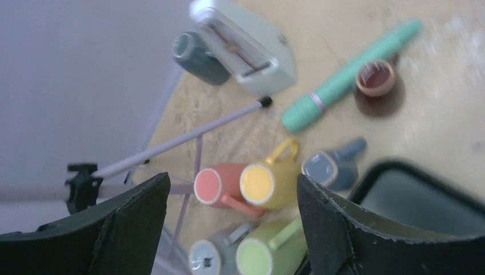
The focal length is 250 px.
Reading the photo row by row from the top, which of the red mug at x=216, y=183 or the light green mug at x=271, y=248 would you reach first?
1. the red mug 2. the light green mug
1
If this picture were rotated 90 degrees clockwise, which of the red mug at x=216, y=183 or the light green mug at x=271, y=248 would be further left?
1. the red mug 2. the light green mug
2
